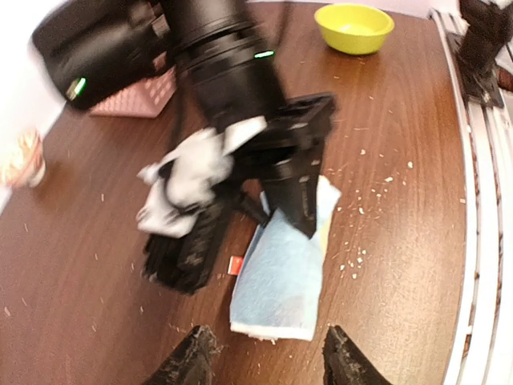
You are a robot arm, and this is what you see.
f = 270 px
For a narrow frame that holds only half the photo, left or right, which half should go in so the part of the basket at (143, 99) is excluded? right
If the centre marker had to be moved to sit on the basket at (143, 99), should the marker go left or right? left
